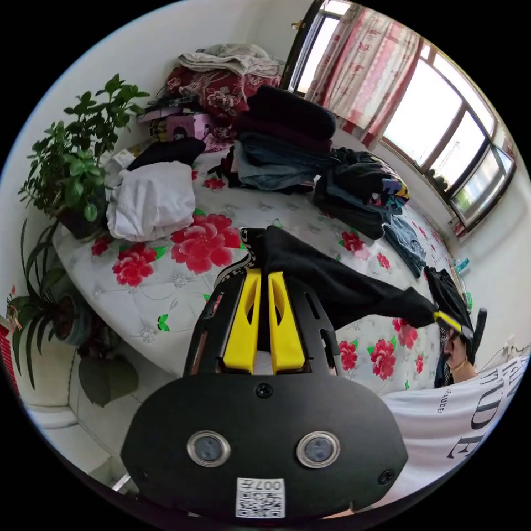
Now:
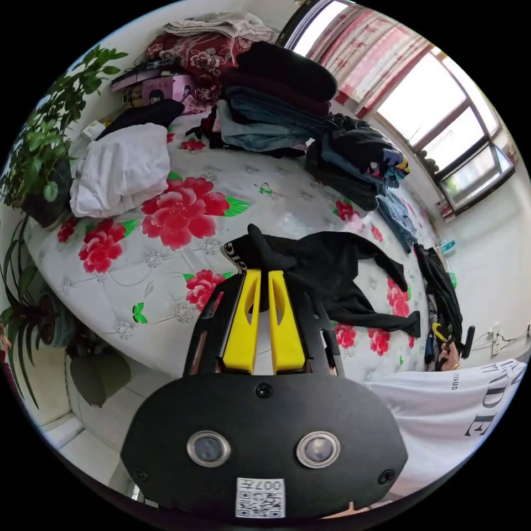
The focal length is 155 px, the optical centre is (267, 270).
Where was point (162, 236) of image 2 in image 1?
[187, 262]
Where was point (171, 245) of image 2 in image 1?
[195, 270]
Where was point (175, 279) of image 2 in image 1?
[196, 298]
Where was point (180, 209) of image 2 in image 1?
[203, 241]
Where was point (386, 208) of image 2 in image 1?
[393, 235]
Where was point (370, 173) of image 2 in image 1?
[372, 204]
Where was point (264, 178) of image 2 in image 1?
[275, 214]
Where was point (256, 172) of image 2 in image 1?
[269, 209]
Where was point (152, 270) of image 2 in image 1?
[178, 289]
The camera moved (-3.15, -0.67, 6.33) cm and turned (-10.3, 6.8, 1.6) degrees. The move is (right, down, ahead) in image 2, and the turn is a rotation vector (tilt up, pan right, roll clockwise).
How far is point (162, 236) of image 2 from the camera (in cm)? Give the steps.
In image 1: (187, 262)
Lens distortion: too large to triangulate
Depth by eye ≈ 31.1 cm
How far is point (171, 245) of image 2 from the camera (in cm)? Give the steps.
In image 1: (195, 270)
Lens distortion: too large to triangulate
Depth by eye ≈ 31.3 cm
